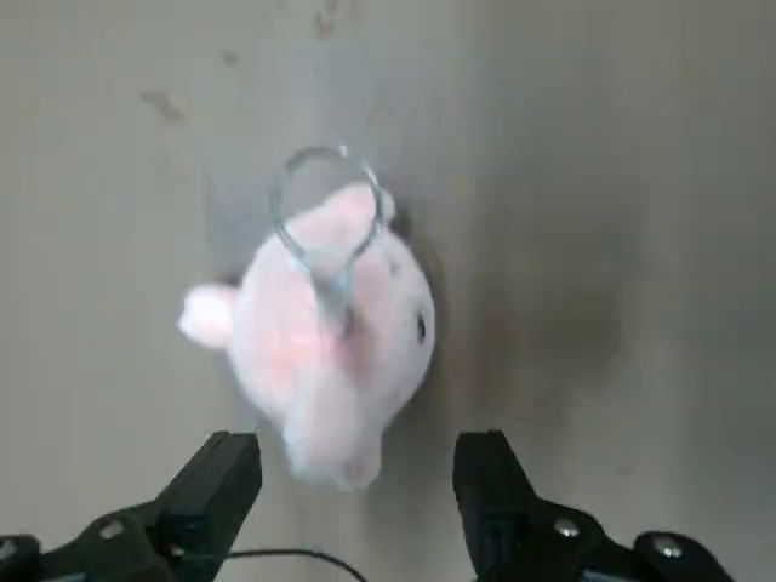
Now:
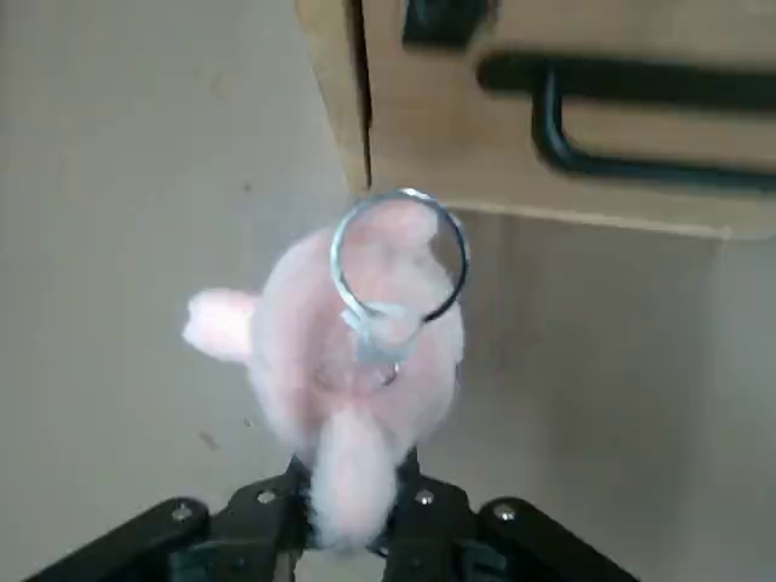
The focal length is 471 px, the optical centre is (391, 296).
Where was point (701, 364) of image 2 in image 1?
out of view
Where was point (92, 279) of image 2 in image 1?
out of view
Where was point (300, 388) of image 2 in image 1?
moved
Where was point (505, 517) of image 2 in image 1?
on the gripper
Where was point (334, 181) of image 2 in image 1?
out of view
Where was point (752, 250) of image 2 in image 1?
out of view
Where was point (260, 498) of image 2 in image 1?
on the gripper
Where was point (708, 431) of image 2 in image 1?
out of view
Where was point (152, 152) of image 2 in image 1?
out of view
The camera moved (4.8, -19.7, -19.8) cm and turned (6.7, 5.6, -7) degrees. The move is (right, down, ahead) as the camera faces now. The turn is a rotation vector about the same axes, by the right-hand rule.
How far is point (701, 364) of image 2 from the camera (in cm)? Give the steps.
Match in image 1: out of view, so can't triangulate
Depth by eye ≈ 41.3 cm
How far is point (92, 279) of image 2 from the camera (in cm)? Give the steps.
Match in image 1: out of view, so can't triangulate
Depth by eye ≈ 39.8 cm
